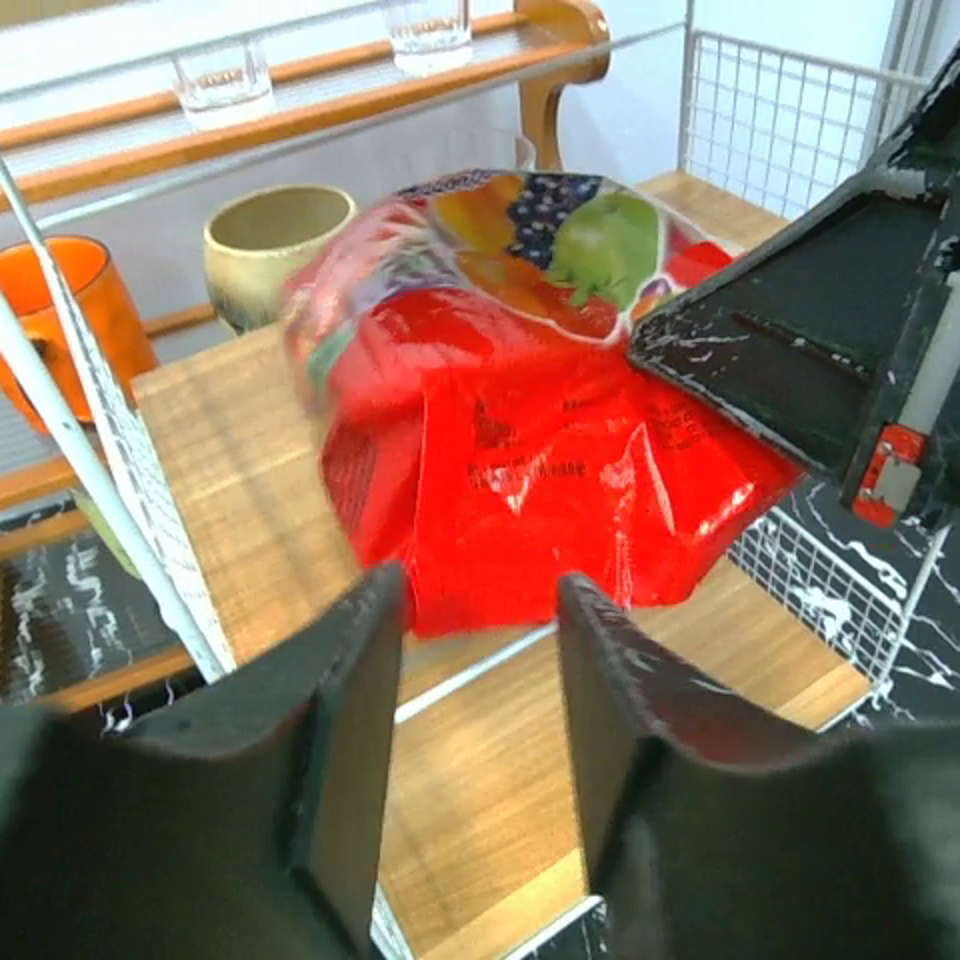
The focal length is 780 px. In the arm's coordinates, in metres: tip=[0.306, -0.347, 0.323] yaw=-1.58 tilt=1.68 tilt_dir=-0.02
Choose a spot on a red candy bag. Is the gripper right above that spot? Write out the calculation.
Red candy bag: pixel (513, 401)
Spot straight below the gripper: below the image
Offset right in the image ~ 0.005 m
Offset up in the image ~ 0.066 m
Image right, in the arm's axes = (cos(yaw), sin(yaw)) = (cos(-1.58), sin(-1.58)) = (-0.009, -1.000)
Image up, in the arm's axes = (-sin(yaw), cos(yaw)) = (1.000, -0.009)
Move = offset right * image right + offset up * image up = 0.005 * (-0.009, -1.000) + 0.066 * (1.000, -0.009) = (0.066, -0.006) m
New position = tip + move = (0.306, -0.347) + (0.066, -0.006) = (0.372, -0.353) m
Distance to move = sqrt(0.066**2 + (-0.006)**2) = 0.066 m
Lined up (within 0.02 m)? 0.066 >= 0.02, so no
